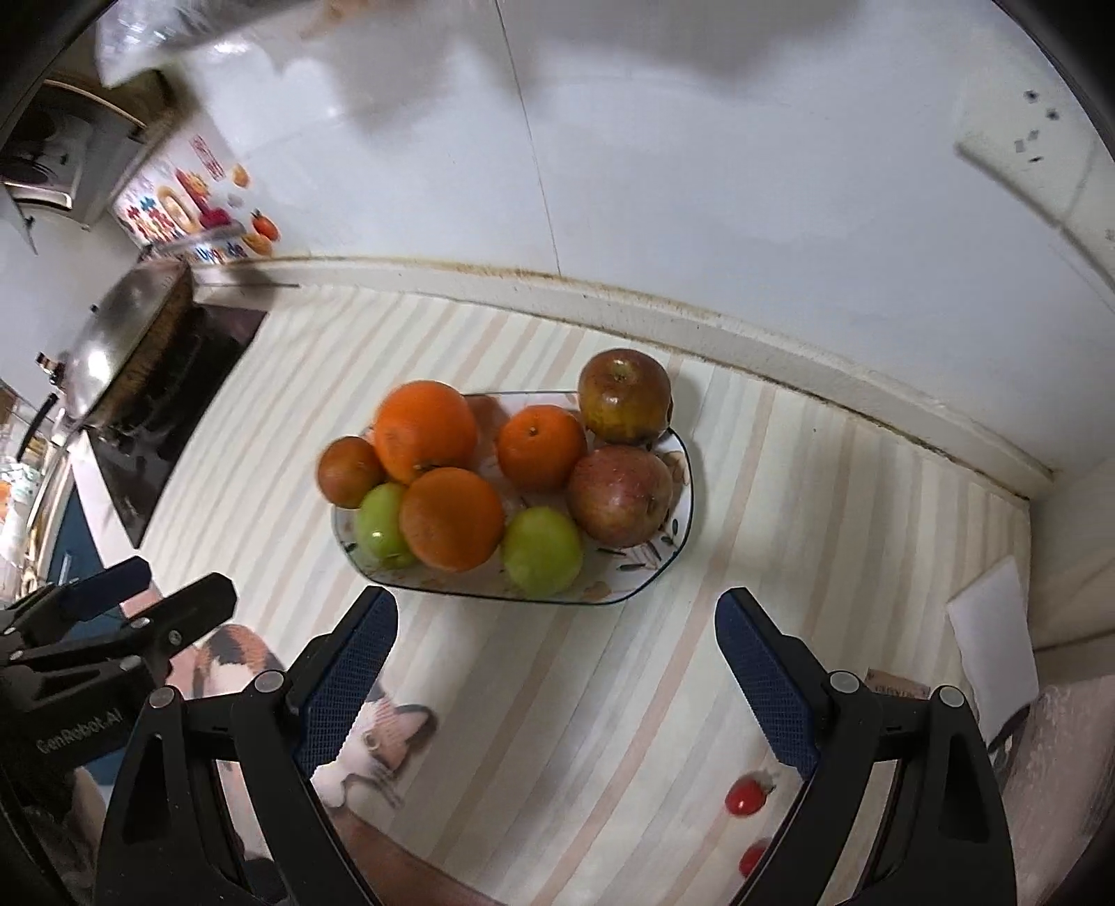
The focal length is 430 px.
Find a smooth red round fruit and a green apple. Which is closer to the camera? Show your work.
Smooth red round fruit: at (745, 797), depth ≈ 19.7 cm
Green apple: at (543, 558), depth ≈ 24.3 cm
Comparison: 19.7 < 24.3
Closer: smooth red round fruit
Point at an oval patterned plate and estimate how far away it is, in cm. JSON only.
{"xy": [610, 577], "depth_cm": 27.6}
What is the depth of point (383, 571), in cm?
29.4
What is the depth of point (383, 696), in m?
0.277
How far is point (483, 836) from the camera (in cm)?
22.3
